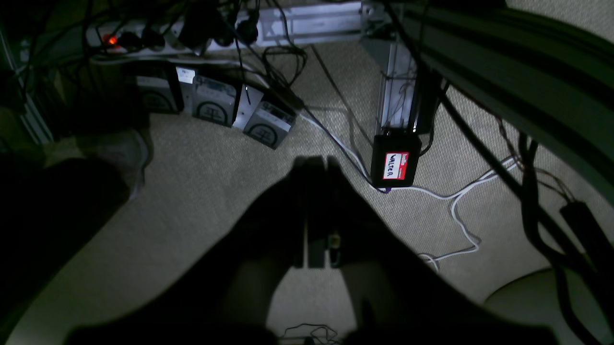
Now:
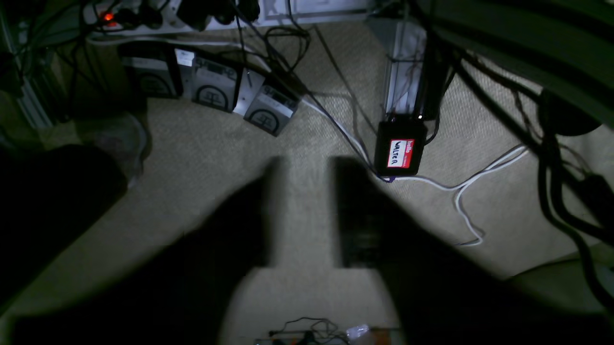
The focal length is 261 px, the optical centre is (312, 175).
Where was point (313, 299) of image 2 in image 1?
[312, 306]
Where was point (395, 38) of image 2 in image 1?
[388, 56]
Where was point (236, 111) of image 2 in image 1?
[235, 125]
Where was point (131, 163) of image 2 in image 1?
[133, 175]
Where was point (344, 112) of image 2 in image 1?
[340, 125]
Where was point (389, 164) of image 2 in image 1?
[385, 176]
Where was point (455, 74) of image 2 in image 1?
[448, 89]
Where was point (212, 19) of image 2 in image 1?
[212, 42]
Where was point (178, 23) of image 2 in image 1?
[179, 46]
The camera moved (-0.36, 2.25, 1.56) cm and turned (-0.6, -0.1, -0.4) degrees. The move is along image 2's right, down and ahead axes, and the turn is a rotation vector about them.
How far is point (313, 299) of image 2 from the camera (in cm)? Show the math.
Same point in image 1: (312, 306)
Lens distortion: small
With the camera's turn undone = (312, 306) rotated by (0.6, 0.1, 0.4) degrees = (312, 303)
Disparity in y = 303 - 299 = 4 px, too small to triangulate
Estimated depth: about 110.5 cm
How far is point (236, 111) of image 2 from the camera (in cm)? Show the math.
Same point in image 1: (235, 125)
Lens distortion: small
With the camera's turn undone = (235, 125) rotated by (0.6, 0.1, 0.4) degrees = (236, 122)
Disparity in y = 122 - 111 = 11 px
Pixels from centre = 122 - 175 = -53 px
Depth = (focal length * move down - pixels from centre * move ahead) / disparity = (261 * 2.25 - (-53) * 1.56) / 11 = (587.25 - (-82.68)) / 11 = 669.93 / 11 = 60.9 cm
